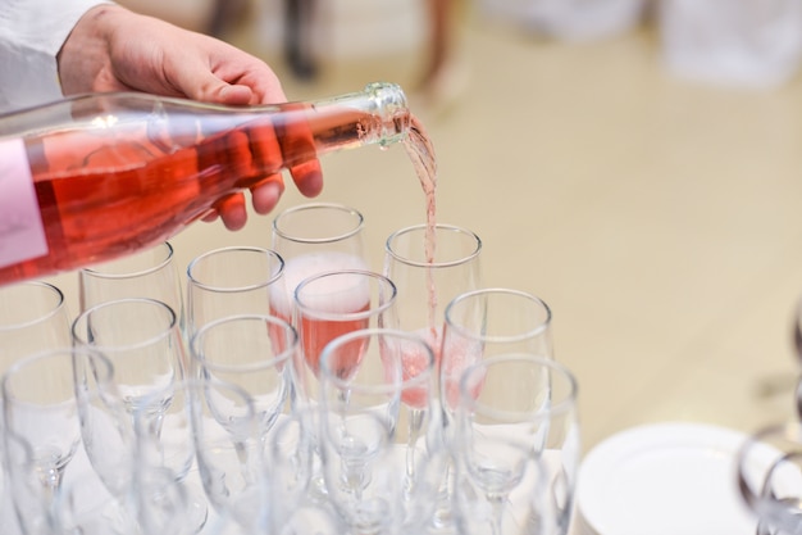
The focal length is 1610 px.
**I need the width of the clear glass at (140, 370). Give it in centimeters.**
6.7

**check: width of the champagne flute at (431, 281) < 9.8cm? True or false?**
True

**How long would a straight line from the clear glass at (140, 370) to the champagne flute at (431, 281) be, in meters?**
0.184

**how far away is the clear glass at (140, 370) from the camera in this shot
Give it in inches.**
34.3

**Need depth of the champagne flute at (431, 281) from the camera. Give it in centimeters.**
94.9

